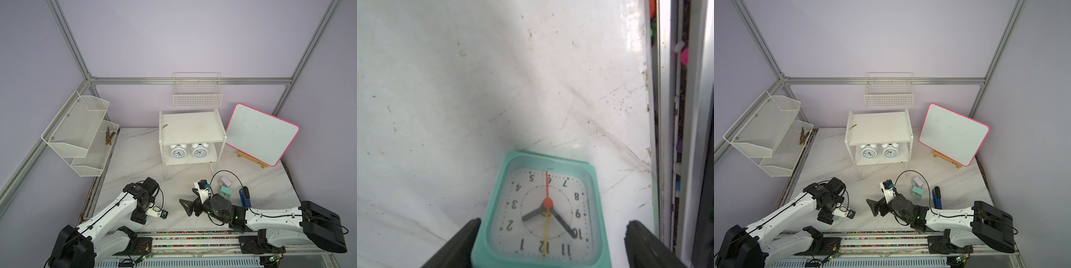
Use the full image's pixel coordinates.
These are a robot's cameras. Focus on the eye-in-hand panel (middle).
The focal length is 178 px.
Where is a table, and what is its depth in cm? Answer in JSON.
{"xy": [417, 83], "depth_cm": 9.8}
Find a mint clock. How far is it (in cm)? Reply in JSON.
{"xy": [541, 192], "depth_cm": 9.9}
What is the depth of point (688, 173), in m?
0.129
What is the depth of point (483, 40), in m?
0.087
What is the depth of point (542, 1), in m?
0.080
